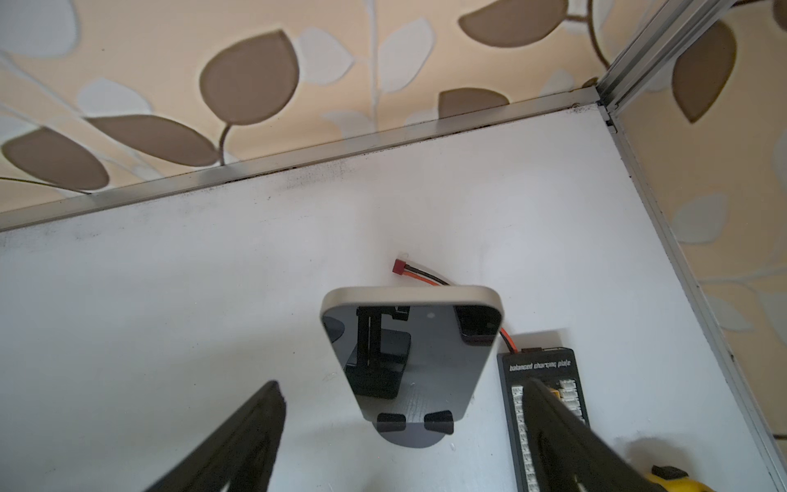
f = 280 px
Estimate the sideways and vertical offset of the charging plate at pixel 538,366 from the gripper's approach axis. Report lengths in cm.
right by 12.5 cm; down by 12.4 cm

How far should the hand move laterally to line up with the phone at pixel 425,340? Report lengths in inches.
right by 0.4 in

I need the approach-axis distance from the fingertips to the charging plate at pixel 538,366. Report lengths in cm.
11.3 cm

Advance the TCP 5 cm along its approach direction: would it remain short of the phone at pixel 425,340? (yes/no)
no

